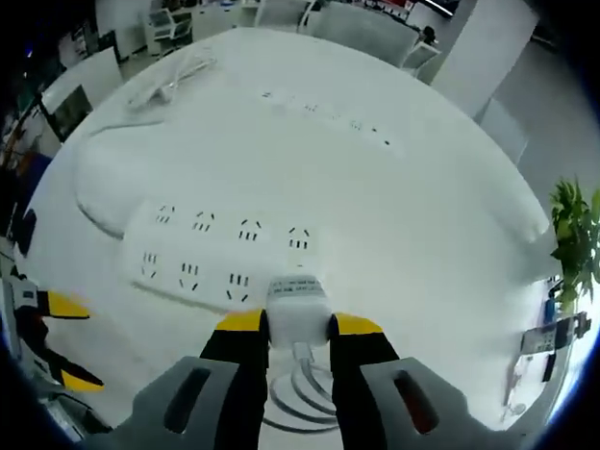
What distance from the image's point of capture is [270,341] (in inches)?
3.76

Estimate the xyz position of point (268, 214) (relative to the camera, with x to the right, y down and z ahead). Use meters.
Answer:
(-0.032, -0.011, 0.210)

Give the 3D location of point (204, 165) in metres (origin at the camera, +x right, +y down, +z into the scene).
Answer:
(-0.116, -0.072, 0.221)

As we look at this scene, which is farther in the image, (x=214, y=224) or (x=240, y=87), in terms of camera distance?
(x=240, y=87)

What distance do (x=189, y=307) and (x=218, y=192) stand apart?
0.408ft

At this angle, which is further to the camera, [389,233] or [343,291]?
[389,233]

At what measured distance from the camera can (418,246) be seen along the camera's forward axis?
228 millimetres

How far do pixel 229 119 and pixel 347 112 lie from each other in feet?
0.658

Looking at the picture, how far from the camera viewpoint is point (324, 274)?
0.194 meters

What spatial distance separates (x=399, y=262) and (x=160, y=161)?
32.8cm

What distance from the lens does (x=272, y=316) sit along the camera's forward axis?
9.8 centimetres

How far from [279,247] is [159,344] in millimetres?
161

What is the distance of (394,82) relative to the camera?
45.9 cm

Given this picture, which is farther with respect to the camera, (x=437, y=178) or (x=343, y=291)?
(x=437, y=178)

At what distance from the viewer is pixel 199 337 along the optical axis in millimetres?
150

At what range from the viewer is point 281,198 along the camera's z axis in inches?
8.68

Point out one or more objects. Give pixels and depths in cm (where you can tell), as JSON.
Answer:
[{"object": "white tabletop", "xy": [397, 215], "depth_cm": 24.0}, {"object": "power strip", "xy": [218, 260]}, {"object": "white charger", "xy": [300, 305], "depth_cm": 10.1}]

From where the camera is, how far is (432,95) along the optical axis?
508 millimetres
